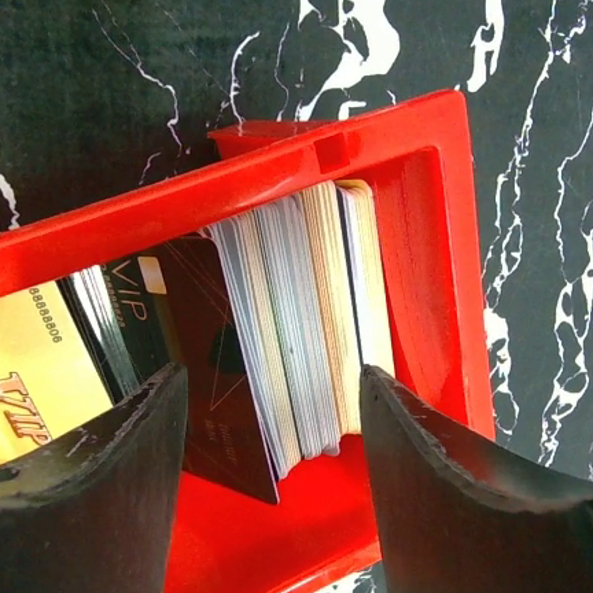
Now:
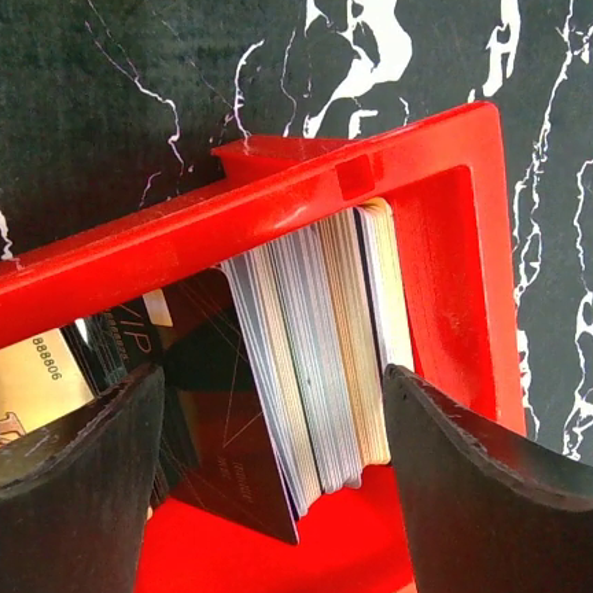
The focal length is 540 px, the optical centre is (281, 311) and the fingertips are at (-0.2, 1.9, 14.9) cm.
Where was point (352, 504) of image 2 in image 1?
[329, 469]
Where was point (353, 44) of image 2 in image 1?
[344, 38]
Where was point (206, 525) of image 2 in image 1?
[194, 487]
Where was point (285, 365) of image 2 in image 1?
[269, 333]
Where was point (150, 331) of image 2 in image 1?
[146, 299]
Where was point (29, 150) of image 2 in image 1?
[37, 128]
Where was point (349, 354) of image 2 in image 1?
[330, 326]
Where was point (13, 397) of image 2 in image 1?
[15, 356]
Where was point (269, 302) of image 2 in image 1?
[255, 271]
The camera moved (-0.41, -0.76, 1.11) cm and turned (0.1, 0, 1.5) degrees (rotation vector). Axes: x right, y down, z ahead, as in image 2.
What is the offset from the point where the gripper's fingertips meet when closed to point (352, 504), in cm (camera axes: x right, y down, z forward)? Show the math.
In image 1: (329, 469)
Lens distortion: small
Without the rotation = (329, 469) rotated by (-0.1, 0, -1.5) degrees = (333, 469)
Disparity in y = 469 - 504 = -35 px
Pixels from centre = 469 - 311 = 158 px
Depth = (focal length · move down - pixels from centre · move ahead) / disparity = (540 · (-0.76) - 158 · 1.11) / (-35) = (-410.4 - 175.38) / (-35) = -585.78 / (-35) = 16.7 cm
Right of the camera = (x - centre x) · depth / focal length = (352 - 281) · 16.7 / 540 = 2.2 cm
Down from the camera = (y - centre y) · depth / focal length = (504 - 311) · 16.7 / 540 = 6.0 cm
Offset = (right, down, depth) - fingertips = (2.2, 6.0, 16.7) - (-0.2, 1.9, 14.9) = (2.4, 4.1, 1.8) cm
Between the fingers? no
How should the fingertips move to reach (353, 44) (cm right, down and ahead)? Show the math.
In image 1: (344, 38)
Lens distortion: small
Without the rotation = (344, 38) rotated by (-0.1, 0, -1.5) degrees = (337, 38)
Disparity in x = 337 - 353 = -16 px
Pixels from centre = 337 - 281 = 56 px
Depth = (focal length · move right - pixels from centre · move ahead) / disparity = (540 · (-0.41) - 56 · 1.11) / (-16) = (-221.4 - 62.16) / (-16) = -283.56 / (-16) = 17.7 cm
Right of the camera ≈ 2.4 cm
Down from the camera ≈ -8.9 cm
Offset = (right, down, depth) - fingertips = (2.4, -8.9, 17.7) - (-0.2, 1.9, 14.9) = (2.6, -10.8, 2.8) cm
Between the fingers? no
